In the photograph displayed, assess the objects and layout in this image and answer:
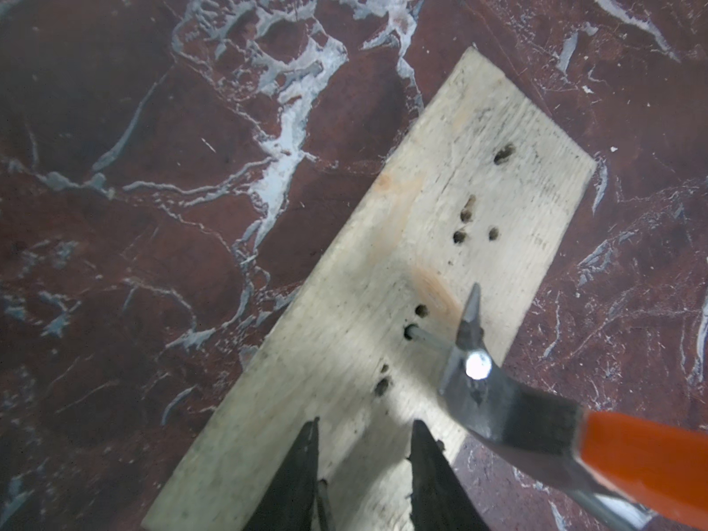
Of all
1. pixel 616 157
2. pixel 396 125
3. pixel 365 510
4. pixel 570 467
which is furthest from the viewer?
pixel 616 157

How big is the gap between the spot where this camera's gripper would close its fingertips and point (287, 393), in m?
0.027

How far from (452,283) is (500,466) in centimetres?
10.6

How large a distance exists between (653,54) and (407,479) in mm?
305

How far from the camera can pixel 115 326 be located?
0.127m

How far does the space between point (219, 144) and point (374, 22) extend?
0.349 ft

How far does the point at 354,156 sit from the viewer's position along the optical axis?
0.506 feet

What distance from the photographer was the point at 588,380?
6.57 inches

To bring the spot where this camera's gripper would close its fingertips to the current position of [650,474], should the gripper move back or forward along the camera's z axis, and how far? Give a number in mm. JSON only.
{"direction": "back", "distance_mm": 41}

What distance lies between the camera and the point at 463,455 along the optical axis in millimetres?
148

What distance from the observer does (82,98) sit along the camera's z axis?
0.133 metres

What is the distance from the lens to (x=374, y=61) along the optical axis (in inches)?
6.38

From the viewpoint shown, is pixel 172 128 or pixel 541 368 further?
pixel 541 368

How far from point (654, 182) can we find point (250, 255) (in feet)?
0.851

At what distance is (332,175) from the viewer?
15.1 cm

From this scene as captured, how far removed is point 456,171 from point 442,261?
1.38 inches

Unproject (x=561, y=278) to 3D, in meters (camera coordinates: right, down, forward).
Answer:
(0.122, 0.007, 0.171)

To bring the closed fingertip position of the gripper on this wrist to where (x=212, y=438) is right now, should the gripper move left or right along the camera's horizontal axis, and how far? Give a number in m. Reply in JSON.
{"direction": "left", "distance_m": 0.047}

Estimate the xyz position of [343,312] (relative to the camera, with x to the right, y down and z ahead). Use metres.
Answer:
(-0.003, 0.015, 0.104)

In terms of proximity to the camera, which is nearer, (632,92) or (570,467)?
(570,467)

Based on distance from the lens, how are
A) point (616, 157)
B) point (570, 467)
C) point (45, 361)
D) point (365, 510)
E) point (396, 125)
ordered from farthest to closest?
point (616, 157) > point (396, 125) > point (45, 361) > point (365, 510) > point (570, 467)

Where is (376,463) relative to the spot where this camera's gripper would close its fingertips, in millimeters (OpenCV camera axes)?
(4, 12, 5)

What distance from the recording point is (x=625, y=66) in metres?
0.198

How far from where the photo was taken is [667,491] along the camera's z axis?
52 mm

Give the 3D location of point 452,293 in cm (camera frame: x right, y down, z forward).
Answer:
(3.8, 1.0, 11.2)

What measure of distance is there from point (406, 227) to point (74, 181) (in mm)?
140

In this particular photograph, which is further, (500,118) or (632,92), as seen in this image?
(632,92)
